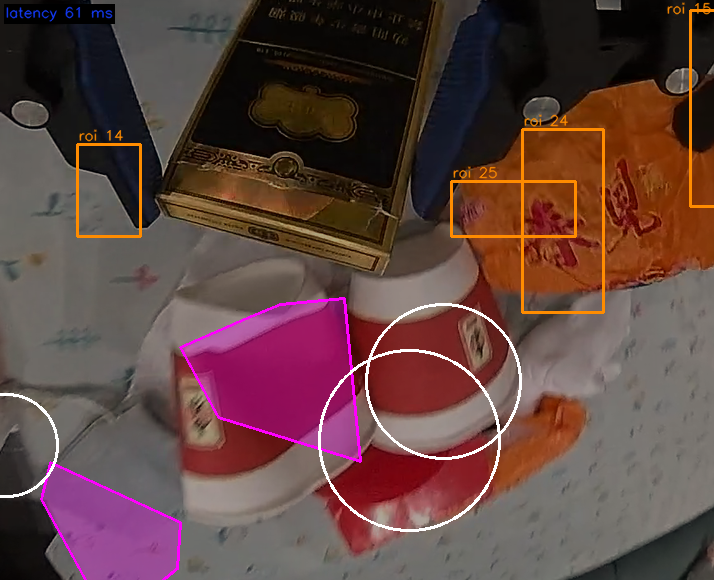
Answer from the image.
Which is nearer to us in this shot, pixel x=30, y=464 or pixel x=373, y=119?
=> pixel x=373, y=119
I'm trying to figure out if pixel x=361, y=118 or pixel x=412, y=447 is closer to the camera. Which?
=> pixel x=361, y=118
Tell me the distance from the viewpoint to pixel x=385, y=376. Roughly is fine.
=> about 21 cm
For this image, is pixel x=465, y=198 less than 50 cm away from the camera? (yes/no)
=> yes
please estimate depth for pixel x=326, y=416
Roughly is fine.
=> about 20 cm
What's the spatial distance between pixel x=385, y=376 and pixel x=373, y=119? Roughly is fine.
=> about 12 cm
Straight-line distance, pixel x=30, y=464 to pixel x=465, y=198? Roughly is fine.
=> about 24 cm
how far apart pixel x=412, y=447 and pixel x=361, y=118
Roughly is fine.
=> about 16 cm
